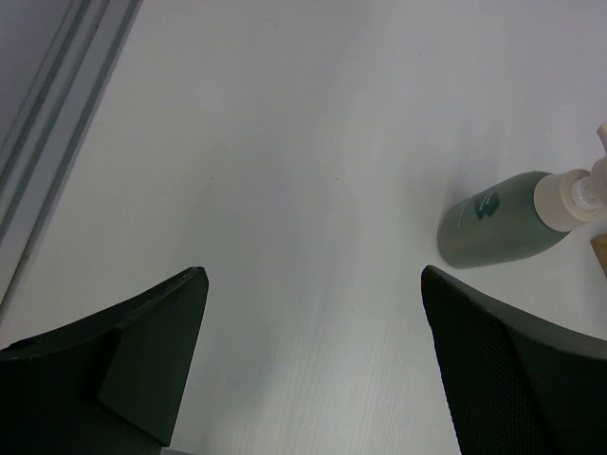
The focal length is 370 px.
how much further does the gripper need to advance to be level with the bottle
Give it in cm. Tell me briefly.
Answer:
Measured along the approach axis, the fingertips are short of the bottle by 12.6 cm.
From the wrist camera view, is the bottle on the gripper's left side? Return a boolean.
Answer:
false
